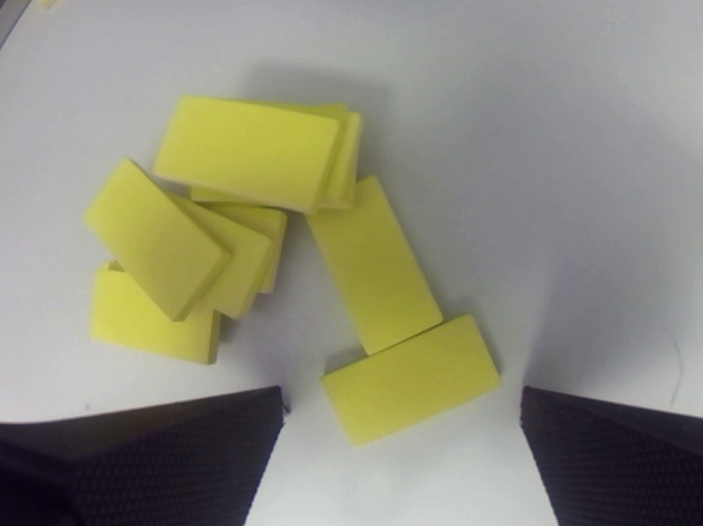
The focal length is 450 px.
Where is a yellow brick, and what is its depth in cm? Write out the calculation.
Position in the image: (436, 371)
Opposite edges: (337, 414), (486, 349)
Apparent span = √((486 − 337)² + (414 − 349)²) = 163 px
Real span ≈ 4.1 cm
Distance from the camera = focal length × real span ÷ apparent span = 450 × 4.1 ÷ 163 = 11.3 cm
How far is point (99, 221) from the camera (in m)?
0.097
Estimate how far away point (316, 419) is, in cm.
11.6
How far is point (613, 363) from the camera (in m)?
0.117
